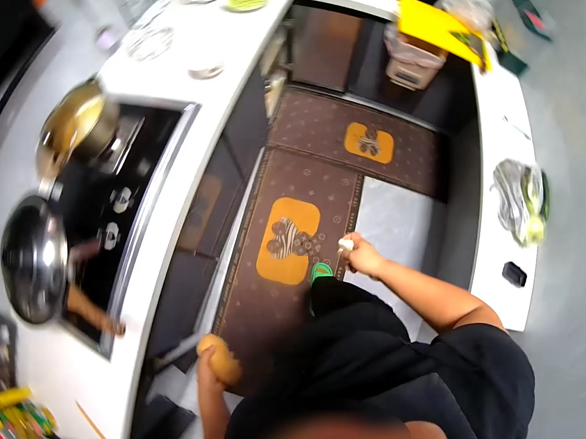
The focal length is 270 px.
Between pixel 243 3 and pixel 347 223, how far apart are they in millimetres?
1153

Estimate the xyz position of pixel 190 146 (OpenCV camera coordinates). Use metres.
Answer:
(-0.278, -0.201, 0.688)

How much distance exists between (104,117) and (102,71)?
427 millimetres

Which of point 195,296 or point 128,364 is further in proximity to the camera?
point 195,296

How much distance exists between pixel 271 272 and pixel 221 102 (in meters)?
0.859

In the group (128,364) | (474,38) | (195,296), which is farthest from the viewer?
(195,296)

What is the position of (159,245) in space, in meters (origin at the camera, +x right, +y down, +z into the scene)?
(-0.342, 0.068, 0.640)

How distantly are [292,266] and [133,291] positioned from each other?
82.5cm

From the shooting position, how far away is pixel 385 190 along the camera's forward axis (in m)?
1.455

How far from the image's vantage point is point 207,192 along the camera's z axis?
1445mm

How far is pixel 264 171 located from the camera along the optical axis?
145.5 centimetres

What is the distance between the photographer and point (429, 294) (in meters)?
0.394

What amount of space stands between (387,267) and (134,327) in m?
0.644

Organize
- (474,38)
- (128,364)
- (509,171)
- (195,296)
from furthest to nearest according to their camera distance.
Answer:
(195,296) > (474,38) > (509,171) > (128,364)

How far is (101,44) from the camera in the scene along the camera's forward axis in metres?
0.658

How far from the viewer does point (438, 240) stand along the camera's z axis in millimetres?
1351

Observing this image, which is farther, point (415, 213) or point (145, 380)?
point (415, 213)

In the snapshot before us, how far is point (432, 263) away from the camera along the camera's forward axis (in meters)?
1.295

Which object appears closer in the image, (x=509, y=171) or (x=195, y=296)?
(x=509, y=171)

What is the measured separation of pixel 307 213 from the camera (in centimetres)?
140.8

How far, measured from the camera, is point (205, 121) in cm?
70.8

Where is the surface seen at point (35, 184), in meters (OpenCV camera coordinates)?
(-0.886, -0.124, 0.622)

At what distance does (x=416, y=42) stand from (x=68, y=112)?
1315 millimetres
